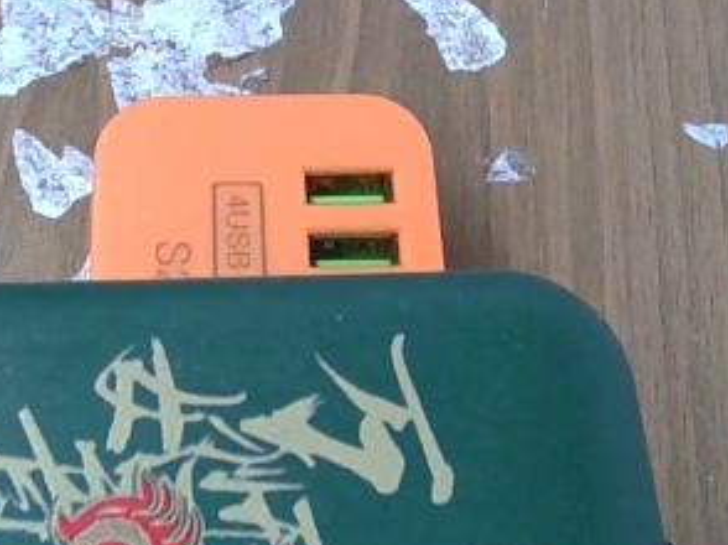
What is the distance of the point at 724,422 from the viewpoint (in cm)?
16.8

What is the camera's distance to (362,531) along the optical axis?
62 mm

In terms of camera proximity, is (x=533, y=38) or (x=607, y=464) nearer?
(x=607, y=464)

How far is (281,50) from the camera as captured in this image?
0.179 meters

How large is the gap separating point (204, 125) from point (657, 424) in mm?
89

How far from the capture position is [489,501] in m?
0.064

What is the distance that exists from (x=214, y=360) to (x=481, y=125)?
0.124 metres

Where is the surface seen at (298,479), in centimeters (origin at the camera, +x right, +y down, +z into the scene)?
(-0.4, 1.3, 6.3)

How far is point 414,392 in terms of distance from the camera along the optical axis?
66 millimetres

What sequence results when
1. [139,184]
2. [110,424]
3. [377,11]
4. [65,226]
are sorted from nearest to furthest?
[110,424] → [139,184] → [65,226] → [377,11]

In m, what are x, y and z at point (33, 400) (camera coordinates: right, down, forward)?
(-0.022, 0.008, 0.062)

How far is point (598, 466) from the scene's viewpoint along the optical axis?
0.219ft

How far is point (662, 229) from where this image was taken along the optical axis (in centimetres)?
17.8

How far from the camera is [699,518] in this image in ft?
0.530

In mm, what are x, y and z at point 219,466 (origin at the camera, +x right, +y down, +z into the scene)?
(-9, 12, 62)

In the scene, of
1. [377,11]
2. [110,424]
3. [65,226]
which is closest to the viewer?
[110,424]

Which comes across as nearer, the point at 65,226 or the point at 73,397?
the point at 73,397

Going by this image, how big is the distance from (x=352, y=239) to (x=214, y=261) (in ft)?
0.065

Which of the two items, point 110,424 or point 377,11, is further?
point 377,11

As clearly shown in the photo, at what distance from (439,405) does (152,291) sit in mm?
21

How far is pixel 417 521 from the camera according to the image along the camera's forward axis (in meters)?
0.063

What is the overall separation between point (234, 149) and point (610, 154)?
77 mm
